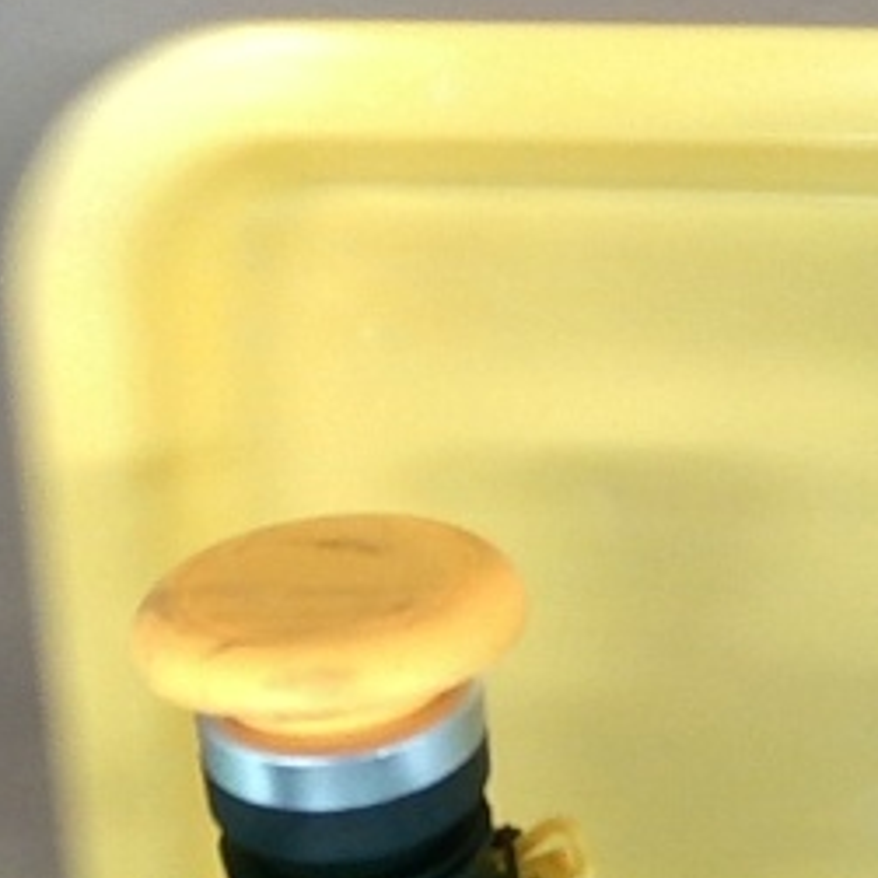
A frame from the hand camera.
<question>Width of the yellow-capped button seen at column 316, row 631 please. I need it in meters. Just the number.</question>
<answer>0.039</answer>
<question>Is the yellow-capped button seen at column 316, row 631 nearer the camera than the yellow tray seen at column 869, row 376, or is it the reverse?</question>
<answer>yellow-capped button</answer>
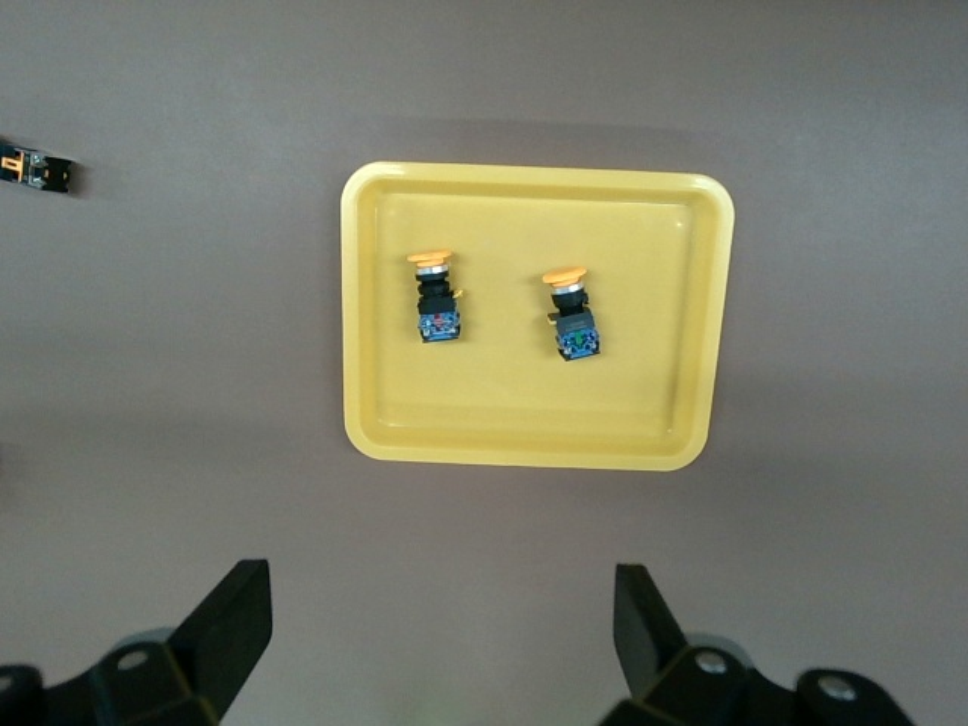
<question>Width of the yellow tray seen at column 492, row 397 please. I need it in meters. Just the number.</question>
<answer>0.332</answer>
